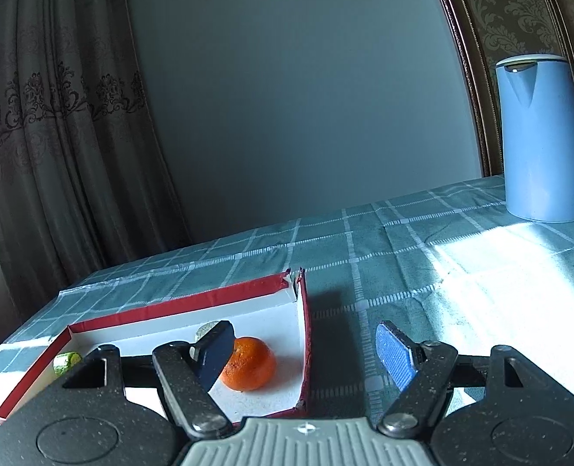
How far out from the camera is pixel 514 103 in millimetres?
338

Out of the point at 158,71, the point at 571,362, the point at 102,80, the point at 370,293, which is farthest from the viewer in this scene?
the point at 158,71

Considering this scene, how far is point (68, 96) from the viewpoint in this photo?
2.948ft

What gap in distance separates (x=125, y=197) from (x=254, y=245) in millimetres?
877

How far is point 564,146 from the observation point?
300 millimetres

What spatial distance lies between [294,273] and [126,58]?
142.8cm

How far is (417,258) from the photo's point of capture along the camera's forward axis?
1.175ft

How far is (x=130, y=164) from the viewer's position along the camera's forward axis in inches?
47.72

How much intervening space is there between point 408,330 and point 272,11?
1195mm

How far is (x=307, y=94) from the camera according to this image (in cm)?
108.0

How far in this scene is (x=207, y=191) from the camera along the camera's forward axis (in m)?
1.366

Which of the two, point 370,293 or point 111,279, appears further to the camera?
point 111,279

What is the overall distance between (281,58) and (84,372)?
120.1 cm

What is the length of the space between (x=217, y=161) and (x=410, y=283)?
3.700 feet

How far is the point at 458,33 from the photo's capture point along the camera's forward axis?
0.730 metres

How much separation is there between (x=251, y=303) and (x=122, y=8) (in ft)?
5.286

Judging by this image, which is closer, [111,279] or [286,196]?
[111,279]

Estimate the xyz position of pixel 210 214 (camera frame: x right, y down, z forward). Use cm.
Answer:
(-33.8, -8.4, 140.6)

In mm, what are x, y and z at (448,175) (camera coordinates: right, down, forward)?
(535, -198, 984)

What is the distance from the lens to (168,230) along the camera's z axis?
4.561ft

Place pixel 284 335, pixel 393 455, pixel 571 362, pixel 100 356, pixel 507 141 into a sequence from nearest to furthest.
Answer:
pixel 393 455, pixel 100 356, pixel 571 362, pixel 284 335, pixel 507 141

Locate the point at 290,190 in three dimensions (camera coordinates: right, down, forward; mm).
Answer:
(14, -160, 1234)

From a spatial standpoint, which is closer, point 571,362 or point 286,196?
point 571,362
